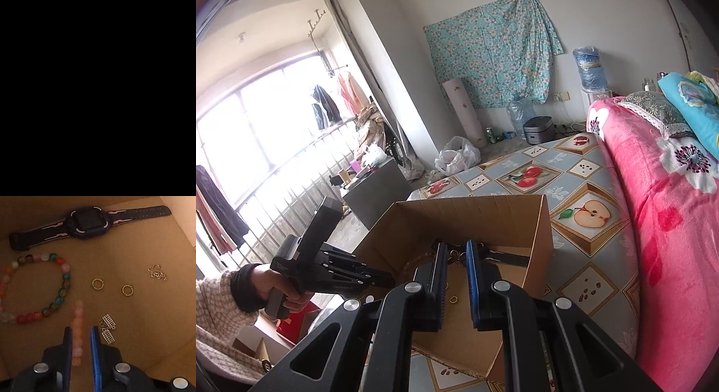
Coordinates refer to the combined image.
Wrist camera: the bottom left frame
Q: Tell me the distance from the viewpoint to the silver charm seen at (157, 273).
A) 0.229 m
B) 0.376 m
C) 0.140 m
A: A
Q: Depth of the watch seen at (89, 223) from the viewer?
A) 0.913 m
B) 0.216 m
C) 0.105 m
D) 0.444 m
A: B
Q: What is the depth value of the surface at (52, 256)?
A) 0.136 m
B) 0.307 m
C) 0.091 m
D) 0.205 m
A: D
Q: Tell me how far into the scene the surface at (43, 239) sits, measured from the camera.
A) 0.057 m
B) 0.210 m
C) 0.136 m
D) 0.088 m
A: B
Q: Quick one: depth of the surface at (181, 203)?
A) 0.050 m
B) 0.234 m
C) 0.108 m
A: B
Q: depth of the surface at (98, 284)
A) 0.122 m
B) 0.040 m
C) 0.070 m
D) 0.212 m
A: D
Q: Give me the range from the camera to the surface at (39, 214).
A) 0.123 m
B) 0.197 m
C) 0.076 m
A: B
